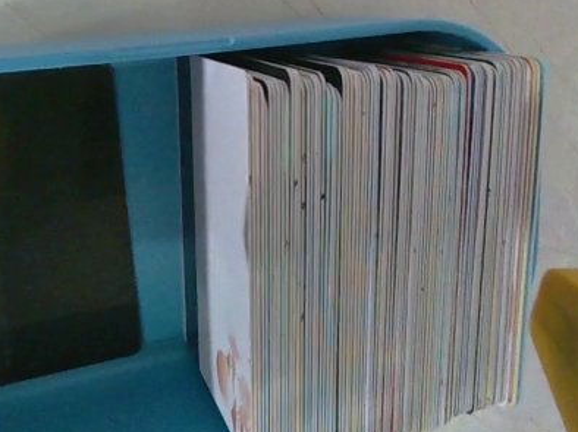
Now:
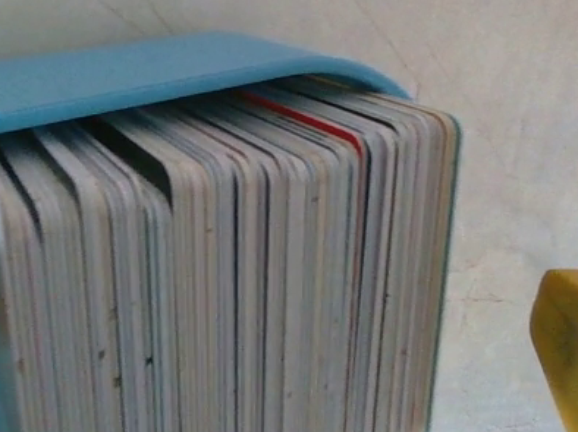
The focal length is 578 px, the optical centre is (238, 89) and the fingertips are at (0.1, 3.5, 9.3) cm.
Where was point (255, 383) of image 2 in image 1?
[390, 233]
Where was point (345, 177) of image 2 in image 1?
[456, 92]
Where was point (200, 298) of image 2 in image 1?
[357, 158]
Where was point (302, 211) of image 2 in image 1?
[426, 111]
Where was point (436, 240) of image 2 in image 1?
[527, 157]
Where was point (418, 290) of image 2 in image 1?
[514, 192]
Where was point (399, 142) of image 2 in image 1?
[496, 73]
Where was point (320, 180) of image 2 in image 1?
[438, 92]
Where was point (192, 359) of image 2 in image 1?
[350, 201]
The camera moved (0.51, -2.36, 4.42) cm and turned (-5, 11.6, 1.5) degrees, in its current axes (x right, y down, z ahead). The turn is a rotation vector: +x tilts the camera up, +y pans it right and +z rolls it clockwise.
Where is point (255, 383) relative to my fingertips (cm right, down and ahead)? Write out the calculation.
In image 1: (390, 233)
Lens distortion: small
Corrected for the turn = (390, 233) rotated by (5, -11.6, -1.5) degrees = (271, 174)
Parallax in y = 174 - 383 = -209 px
Pixels from centre = 174 - 89 = 85 px
Depth = (focal length * move down - pixels from centre * move ahead) / parallax = (578 * (-2.36) - 85 * 4.42) / (-209) = (-1364.08 - 375.7) / (-209) = -1739.78 / (-209) = 8.3 cm
Right of the camera = (x - centre x) * depth / focal length = (255 - 238) * 8.3 / 578 = 0.2 cm
Down from the camera = (y - centre y) * depth / focal length = (383 - 89) * 8.3 / 578 = 4.2 cm
Offset = (right, down, depth) - fingertips = (0.2, 4.2, 8.3) - (0.1, 3.5, 9.3) = (0.1, 0.7, -1.0) cm
Would the fingertips close on that exact spot? yes
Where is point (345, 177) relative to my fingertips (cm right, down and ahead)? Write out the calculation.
In image 1: (456, 92)
Lens distortion: small
Corrected for the turn = (456, 92) rotated by (5, -11.6, -1.5) degrees = (330, 39)
Parallax in y = 39 - 177 = -138 px
Pixels from centre = 39 - 89 = -50 px
Depth = (focal length * move down - pixels from centre * move ahead) / parallax = (578 * (-2.36) - (-50) * 4.42) / (-138) = (-1364.08 - (-221)) / (-138) = -1143.08 / (-138) = 8.3 cm
Right of the camera = (x - centre x) * depth / focal length = (345 - 238) * 8.3 / 578 = 1.5 cm
Down from the camera = (y - centre y) * depth / focal length = (177 - 89) * 8.3 / 578 = 1.3 cm
Offset = (right, down, depth) - fingertips = (1.5, 1.3, 8.3) - (0.1, 3.5, 9.3) = (1.4, -2.2, -1.0) cm
Would the fingertips close on that exact spot? no
